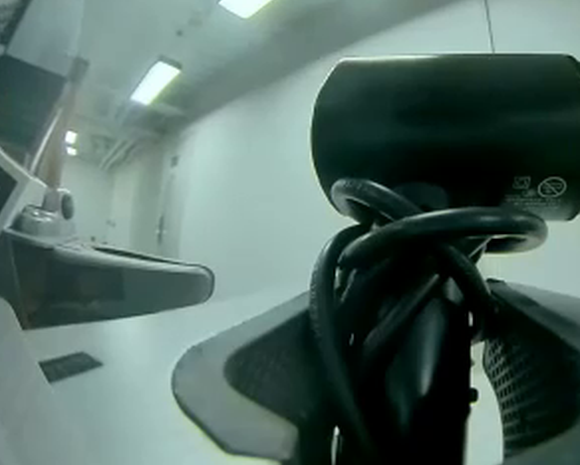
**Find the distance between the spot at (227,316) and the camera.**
Maybe 228.3 centimetres.

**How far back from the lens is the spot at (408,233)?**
Estimated at 8.4 centimetres.

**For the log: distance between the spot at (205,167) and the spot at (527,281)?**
About 257.5 centimetres apart.

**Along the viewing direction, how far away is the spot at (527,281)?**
Roughly 75.6 centimetres.

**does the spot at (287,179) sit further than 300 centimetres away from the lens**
no

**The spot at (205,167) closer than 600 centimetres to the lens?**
yes

